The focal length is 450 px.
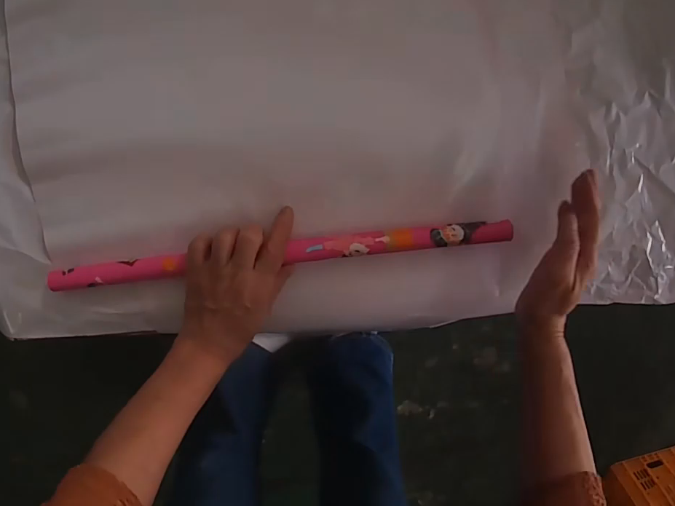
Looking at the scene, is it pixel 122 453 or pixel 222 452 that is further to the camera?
pixel 222 452

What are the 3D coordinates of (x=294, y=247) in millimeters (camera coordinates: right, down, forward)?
(-38, -5, 399)

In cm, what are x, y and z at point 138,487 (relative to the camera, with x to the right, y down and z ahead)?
(-15.3, 18.3, 29.0)

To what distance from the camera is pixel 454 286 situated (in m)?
0.460

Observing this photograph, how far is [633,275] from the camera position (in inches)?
18.15

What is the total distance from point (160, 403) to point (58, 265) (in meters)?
0.189

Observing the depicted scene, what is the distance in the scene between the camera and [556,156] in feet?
1.354

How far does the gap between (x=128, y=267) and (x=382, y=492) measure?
450 millimetres

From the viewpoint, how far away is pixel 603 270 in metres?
0.453

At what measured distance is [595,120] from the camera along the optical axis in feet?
1.319

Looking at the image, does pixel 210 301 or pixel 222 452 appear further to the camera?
pixel 222 452

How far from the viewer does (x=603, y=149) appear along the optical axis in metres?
0.410

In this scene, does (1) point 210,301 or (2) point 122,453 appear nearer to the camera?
(2) point 122,453

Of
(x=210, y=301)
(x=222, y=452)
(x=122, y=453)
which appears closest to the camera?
(x=122, y=453)

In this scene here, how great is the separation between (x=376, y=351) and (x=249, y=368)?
252 mm

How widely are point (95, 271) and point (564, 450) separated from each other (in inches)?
18.00

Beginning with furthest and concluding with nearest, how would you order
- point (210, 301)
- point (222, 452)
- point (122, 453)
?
point (222, 452), point (210, 301), point (122, 453)

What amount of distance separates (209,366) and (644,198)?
1.659ft

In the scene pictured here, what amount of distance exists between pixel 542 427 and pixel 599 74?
0.354 meters

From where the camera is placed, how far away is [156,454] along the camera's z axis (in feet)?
1.032

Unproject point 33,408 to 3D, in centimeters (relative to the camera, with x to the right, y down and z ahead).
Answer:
(-105.1, 53.1, 122.7)

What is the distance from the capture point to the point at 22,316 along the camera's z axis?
408mm

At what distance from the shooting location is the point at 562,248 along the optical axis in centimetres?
34.9
